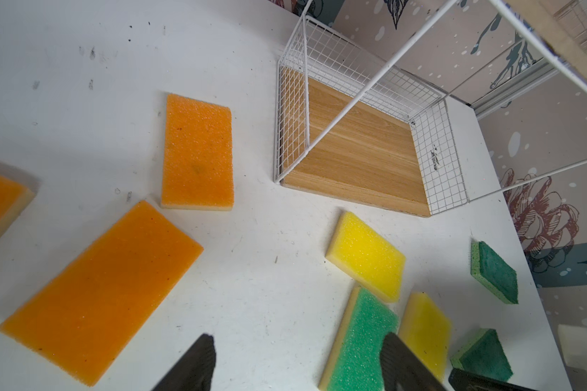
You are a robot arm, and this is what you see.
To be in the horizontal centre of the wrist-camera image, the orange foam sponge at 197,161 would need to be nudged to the right.
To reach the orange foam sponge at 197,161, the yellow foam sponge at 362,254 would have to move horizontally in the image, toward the left.
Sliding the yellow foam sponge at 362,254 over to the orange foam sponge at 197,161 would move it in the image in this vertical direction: up.
